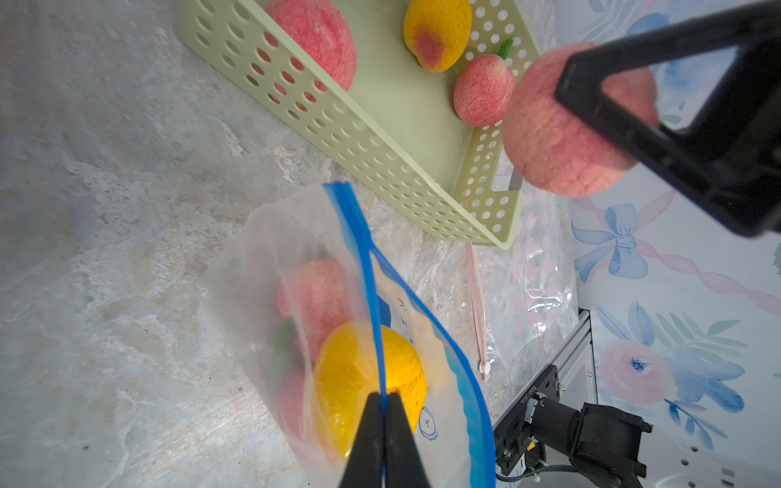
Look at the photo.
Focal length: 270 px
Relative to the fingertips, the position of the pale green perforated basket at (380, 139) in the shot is higher.
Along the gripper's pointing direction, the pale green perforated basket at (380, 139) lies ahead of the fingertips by 12 centimeters.
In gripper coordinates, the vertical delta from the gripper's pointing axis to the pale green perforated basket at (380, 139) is 7 centimeters up.
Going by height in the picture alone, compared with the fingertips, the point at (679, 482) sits lower.
